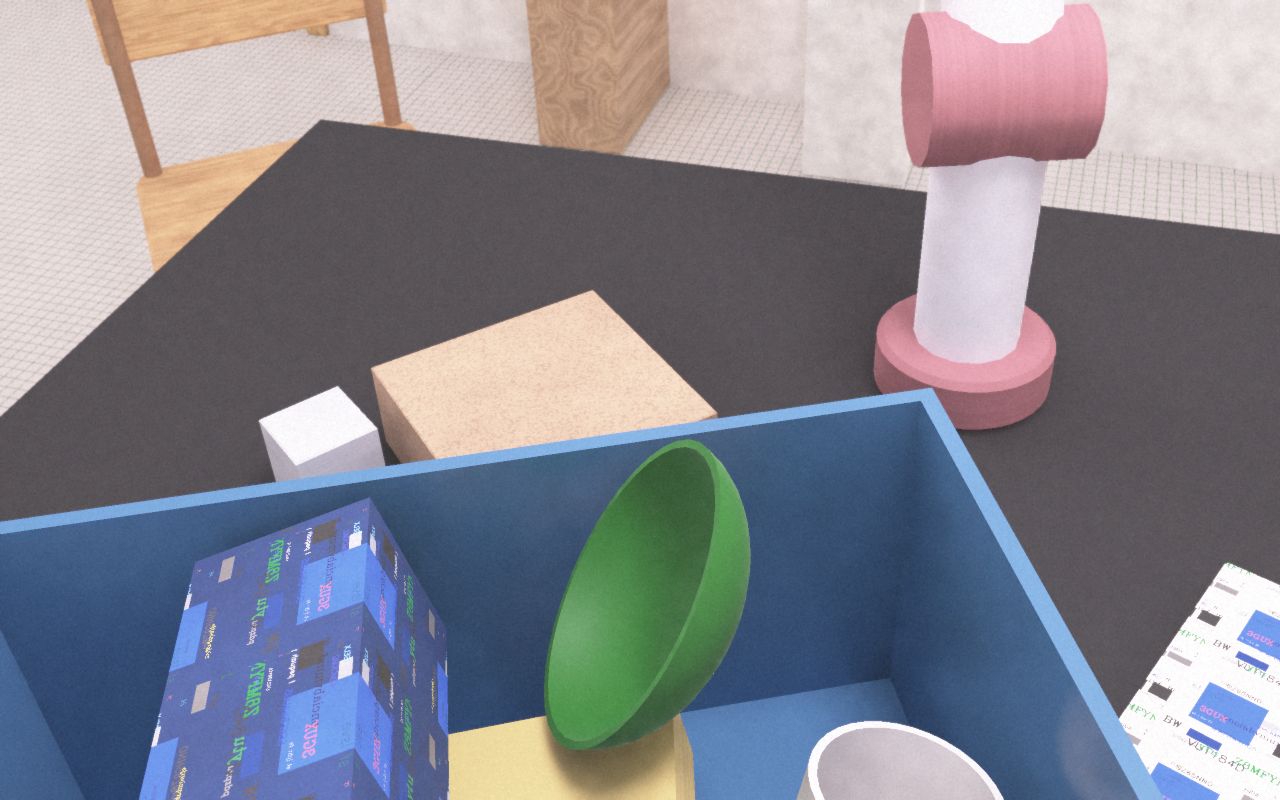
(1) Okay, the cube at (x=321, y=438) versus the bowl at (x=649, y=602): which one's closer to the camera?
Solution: the bowl
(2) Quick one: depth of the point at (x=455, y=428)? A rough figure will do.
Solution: 71 centimetres
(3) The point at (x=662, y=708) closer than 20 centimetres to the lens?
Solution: no
